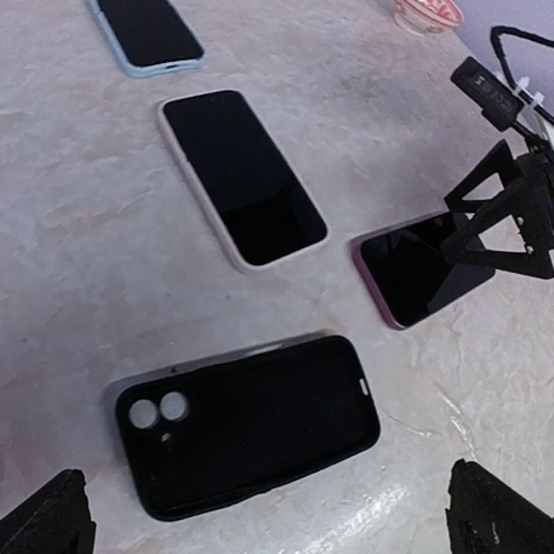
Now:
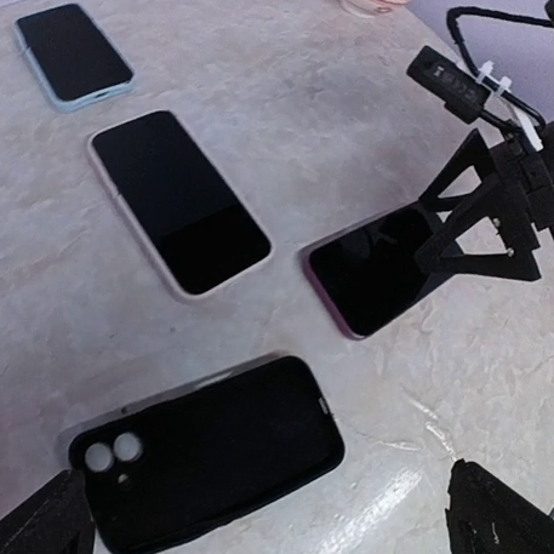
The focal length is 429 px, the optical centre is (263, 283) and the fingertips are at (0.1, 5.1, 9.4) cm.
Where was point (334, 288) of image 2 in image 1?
[382, 278]
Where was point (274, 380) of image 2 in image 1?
[321, 356]
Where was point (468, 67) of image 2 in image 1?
[507, 79]
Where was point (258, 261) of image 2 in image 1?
[315, 242]
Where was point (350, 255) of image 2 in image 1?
[396, 251]
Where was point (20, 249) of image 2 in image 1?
[81, 199]
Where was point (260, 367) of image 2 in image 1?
[309, 343]
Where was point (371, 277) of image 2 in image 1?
[413, 273]
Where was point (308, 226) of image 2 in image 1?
[359, 218]
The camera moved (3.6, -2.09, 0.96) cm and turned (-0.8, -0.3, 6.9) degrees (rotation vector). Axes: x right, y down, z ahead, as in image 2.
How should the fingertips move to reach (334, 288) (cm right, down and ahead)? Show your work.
Same point in image 1: (382, 278)
Lens distortion: small
With the camera's turn undone = (382, 278) rotated by (0.8, 0.3, -6.9) degrees = (383, 258)
Disparity in x = 383 - 334 = 49 px
Pixels from centre = 383 - 263 = 120 px
Depth = (focal length * move right - pixels from centre * move ahead) / disparity = (429 * 3.6 - 120 * 0.96) / 49 = (1544.4 - 115.2) / 49 = 1429.2 / 49 = 29.2 cm
Right of the camera = (x - centre x) * depth / focal length = (334 - 263) * 29.2 / 429 = 4.8 cm
Down from the camera = (y - centre y) * depth / focal length = (288 - 283) * 29.2 / 429 = 0.3 cm
From the fingertips = (right, down, depth) - fingertips = (4.8, 0.3, 29.2) - (0.1, 5.1, 9.4) = (4.7, -4.8, 19.8) cm
Between the fingers? no
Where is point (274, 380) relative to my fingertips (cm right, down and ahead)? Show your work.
Same point in image 1: (321, 356)
Lens distortion: small
With the camera's turn undone = (321, 356) rotated by (0.8, 0.3, -6.9) degrees = (331, 342)
Disparity in x = 331 - 274 = 57 px
Pixels from centre = 331 - 263 = 68 px
Depth = (focal length * move right - pixels from centre * move ahead) / disparity = (429 * 3.6 - 68 * 0.96) / 57 = (1544.4 - 65.28) / 57 = 1479.12 / 57 = 25.9 cm
Right of the camera = (x - centre x) * depth / focal length = (274 - 263) * 25.9 / 429 = 0.7 cm
Down from the camera = (y - centre y) * depth / focal length = (380 - 283) * 25.9 / 429 = 5.9 cm
From the fingertips = (right, down, depth) - fingertips = (0.7, 5.9, 25.9) - (0.1, 5.1, 9.4) = (0.6, 0.8, 16.5) cm
Between the fingers? no
